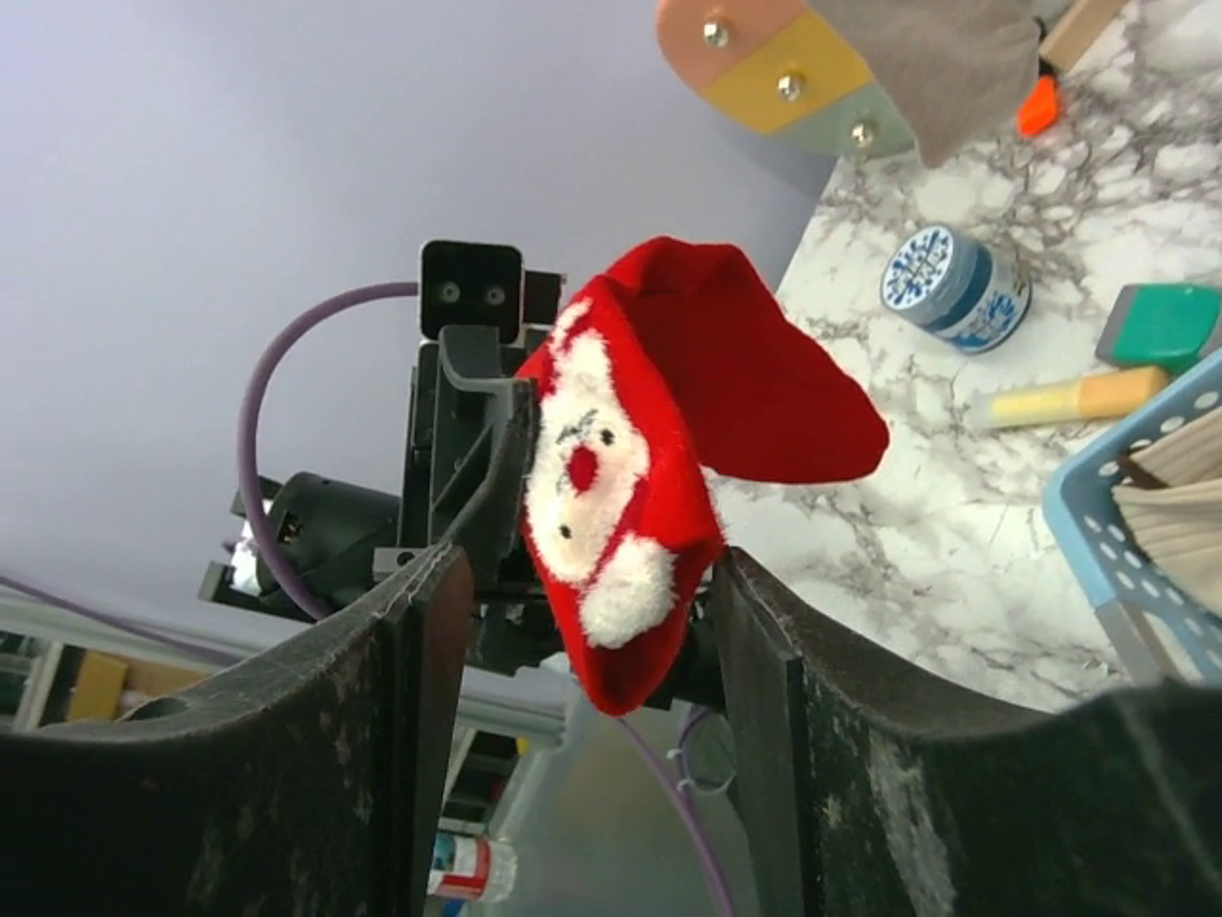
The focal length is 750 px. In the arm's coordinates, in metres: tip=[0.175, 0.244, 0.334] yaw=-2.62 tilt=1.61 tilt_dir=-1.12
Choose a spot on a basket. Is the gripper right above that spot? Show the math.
Basket: pixel (1165, 639)
Going straight down, the gripper lands at: (599, 566)
Error right in the picture ≈ -0.008 m (measured in the arm's xy plane; from this camera angle, the point appears right of the landing spot)
Error up in the picture ≈ 0.066 m (measured in the arm's xy plane; from this camera angle, the point appears below the landing spot)
Picture right, in the arm's axes = (cos(yaw), sin(yaw)) = (cos(-2.62), sin(-2.62)) = (-0.867, -0.498)
Picture up, in the arm's axes = (-sin(yaw), cos(yaw)) = (0.498, -0.867)
Move = error right × picture right + error up × picture up = -0.008 × (-0.867, -0.498) + 0.066 × (0.498, -0.867) = (0.040, -0.053) m
New position = tip + move = (0.175, 0.244) + (0.040, -0.053) = (0.215, 0.191) m
Distance to move = √(0.040² + (-0.053)²) = 0.066 m
Lined up (within 0.02 m)? 0.066 ≥ 0.02, so no
